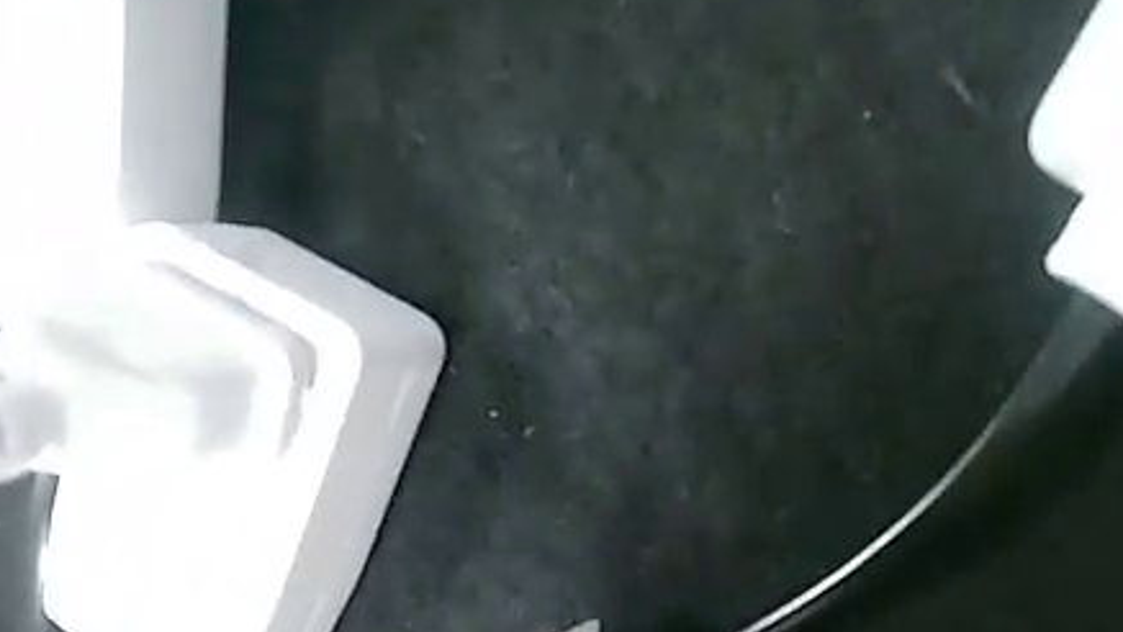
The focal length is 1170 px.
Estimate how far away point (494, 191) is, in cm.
12.7
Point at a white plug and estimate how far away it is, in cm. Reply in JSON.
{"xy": [222, 399], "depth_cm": 10.6}
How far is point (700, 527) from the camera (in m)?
0.125
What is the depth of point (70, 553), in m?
0.123
